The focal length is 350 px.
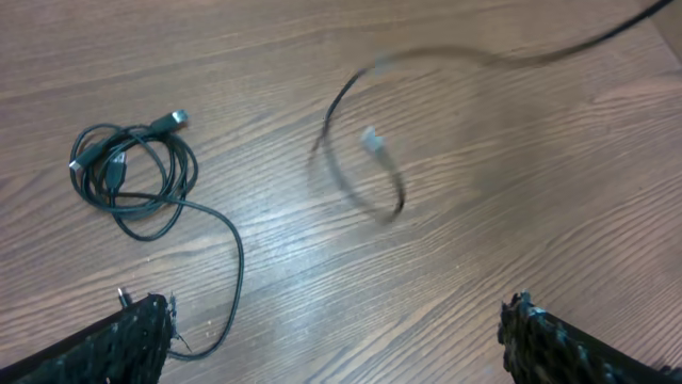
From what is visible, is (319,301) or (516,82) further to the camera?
(516,82)

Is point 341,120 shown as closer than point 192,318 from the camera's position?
No

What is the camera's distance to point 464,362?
39.0 cm

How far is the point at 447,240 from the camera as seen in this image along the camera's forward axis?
42.9 centimetres

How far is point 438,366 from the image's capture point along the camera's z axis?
0.382 metres

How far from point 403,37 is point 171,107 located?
0.334 metres

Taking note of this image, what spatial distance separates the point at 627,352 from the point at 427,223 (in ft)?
1.022

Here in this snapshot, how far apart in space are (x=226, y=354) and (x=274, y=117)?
26.6 centimetres

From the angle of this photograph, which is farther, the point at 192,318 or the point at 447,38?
the point at 447,38

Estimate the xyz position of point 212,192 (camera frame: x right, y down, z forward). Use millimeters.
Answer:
(-142, 0, 380)

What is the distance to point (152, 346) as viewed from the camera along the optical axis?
0.088 meters

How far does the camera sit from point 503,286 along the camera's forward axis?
0.429 m

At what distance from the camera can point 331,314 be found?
372 millimetres

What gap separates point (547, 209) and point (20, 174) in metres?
0.622

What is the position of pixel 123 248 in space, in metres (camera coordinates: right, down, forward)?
(-0.219, 0.055, 0.343)

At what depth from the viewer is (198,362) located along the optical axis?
1.084 ft

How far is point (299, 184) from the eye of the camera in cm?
40.6

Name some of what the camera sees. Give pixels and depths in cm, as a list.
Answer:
- pale plug [371, 139]: 44.6 cm
